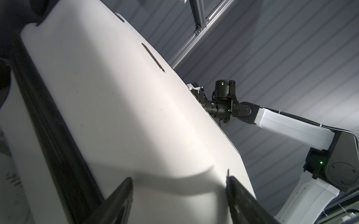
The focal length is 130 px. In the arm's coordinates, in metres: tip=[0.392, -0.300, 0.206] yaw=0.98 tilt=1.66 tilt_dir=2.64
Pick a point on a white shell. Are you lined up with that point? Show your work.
White shell: at (116, 96)
Spot straight below the gripper: (178, 184)
Offset right in the image: about -0.075 m
Offset up in the image: about 0.028 m
Image right, in the arm's axes = (cos(yaw), sin(yaw)) = (cos(0.98), sin(0.98)) = (0.557, 0.830)
Image up, in the arm's axes = (-sin(yaw), cos(yaw)) = (-0.830, 0.557)
Move = offset right * image right + offset up * image up = -0.075 * (0.557, 0.830) + 0.028 * (-0.830, 0.557) = (-0.065, -0.047) m
New position = tip + move = (0.392, -0.300) + (-0.065, -0.047) = (0.327, -0.347) m
Length of the move = sqrt((-0.065)^2 + (-0.047)^2) = 0.080 m
Lined up (within 0.02 m)? 0.080 >= 0.02, so no
